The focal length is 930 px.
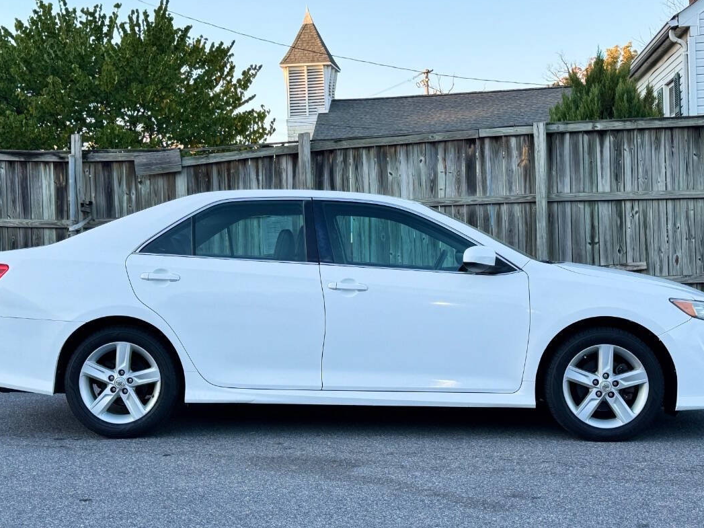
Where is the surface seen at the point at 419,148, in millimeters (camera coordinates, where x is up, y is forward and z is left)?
(1177, 9519, -688)

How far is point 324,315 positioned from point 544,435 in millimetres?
1602

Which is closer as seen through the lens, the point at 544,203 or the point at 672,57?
the point at 544,203

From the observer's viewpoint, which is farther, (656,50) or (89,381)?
(656,50)

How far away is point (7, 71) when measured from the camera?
2507cm

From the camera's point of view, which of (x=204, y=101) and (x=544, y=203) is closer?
(x=544, y=203)

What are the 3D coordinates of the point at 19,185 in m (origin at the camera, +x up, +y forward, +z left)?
(0.86, 10.18, 3.65)

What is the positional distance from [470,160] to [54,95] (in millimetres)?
17328

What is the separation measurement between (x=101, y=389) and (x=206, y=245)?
1.10 m

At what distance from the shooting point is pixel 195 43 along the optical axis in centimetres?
2769

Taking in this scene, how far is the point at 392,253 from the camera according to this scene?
5780 millimetres

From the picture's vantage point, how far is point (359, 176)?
9.61m

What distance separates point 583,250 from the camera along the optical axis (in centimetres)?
920

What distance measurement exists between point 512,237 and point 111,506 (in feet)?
19.5

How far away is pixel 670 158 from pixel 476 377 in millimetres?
4584

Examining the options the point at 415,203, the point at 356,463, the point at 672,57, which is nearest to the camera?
the point at 356,463

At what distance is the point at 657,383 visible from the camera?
5.57 m

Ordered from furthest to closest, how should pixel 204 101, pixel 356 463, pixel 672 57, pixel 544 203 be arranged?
pixel 204 101 → pixel 672 57 → pixel 544 203 → pixel 356 463

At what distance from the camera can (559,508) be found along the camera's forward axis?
4233mm

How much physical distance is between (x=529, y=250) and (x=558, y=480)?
4.76m

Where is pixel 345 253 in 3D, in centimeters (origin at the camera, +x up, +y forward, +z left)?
(6, 579, 4)

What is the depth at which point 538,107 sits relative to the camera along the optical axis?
3277 cm

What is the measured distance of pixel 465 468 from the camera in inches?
197
